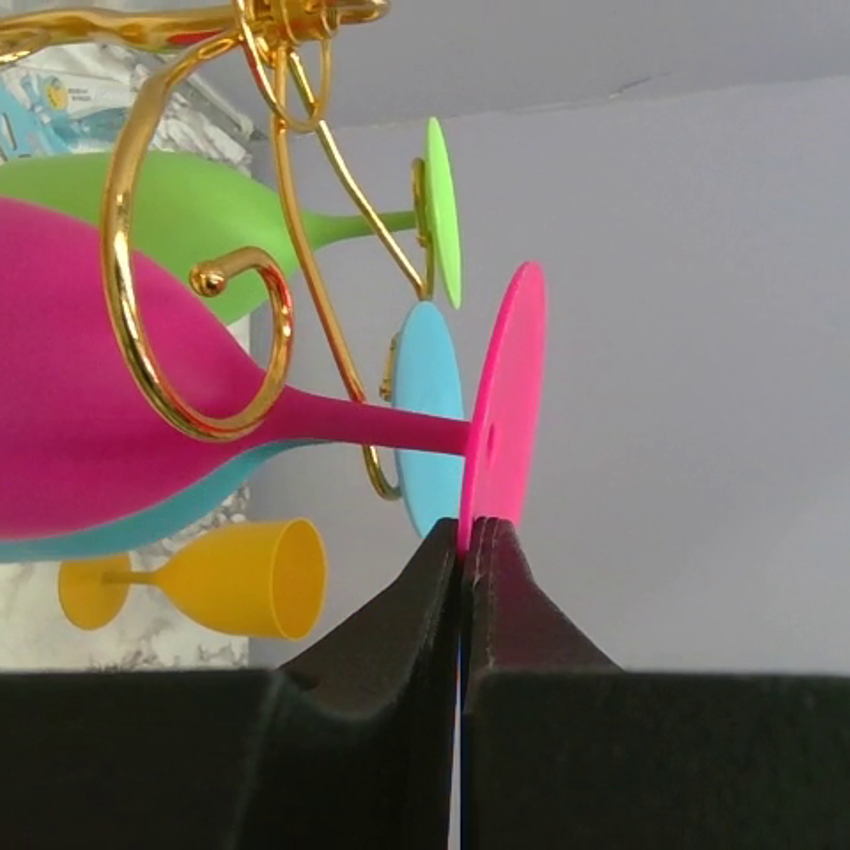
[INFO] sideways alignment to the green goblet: 10.3cm left.
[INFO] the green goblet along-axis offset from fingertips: 16.7cm.
